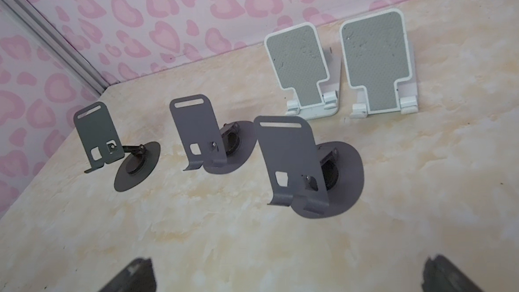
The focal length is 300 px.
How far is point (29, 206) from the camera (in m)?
0.53
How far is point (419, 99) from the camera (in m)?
0.32
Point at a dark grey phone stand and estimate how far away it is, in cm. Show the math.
Location: (316, 174)
Opposite edges: (303, 119), (322, 217)
Span in the image = sqrt((322 - 303)**2 + (217 - 119)**2) = 100 px
Actual span ~ 8.2 cm
Depth = focal length * actual span / span in the image = 300 * 8.2 / 100 = 24.6 cm
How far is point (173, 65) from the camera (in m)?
0.72
